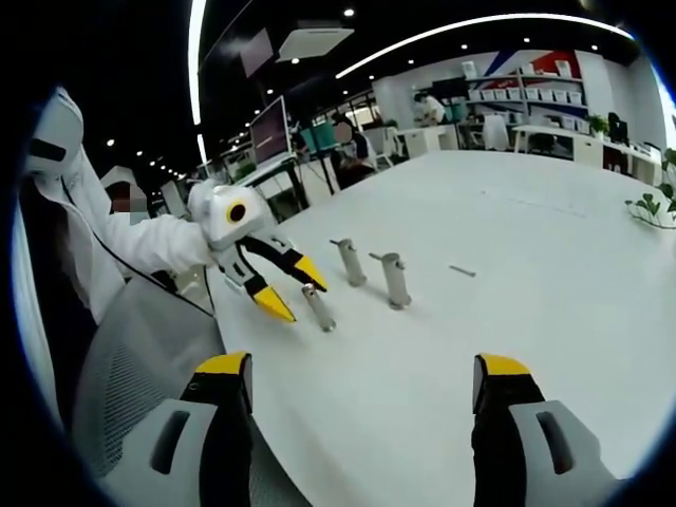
> which of the spot at <499, 208> and the spot at <275, 262> does the camera see from farther away
spot at <499, 208>
> What's the depth of the spot at <247, 319> in this frame, in cm? Leave out the unit.
30.9
> From where this photo was taken, how far away is the spot at <401, 273>, in cm? Leave out the unit.
22.5
> From the camera, how far is the spot at <326, 429>, in cm? Leave out the unit.
14.8
> What depth would a depth sensor at the camera report for the spot at <513, 267>, in cm? Leave out the unit.
23.6
> What's the camera's distance to the spot at <445, 424>, in cm? Leave out the unit.
12.5
> I'm wondering how far the spot at <445, 424> is from the spot at <275, 262>. Give it in cm. Leave out the unit.
25.4
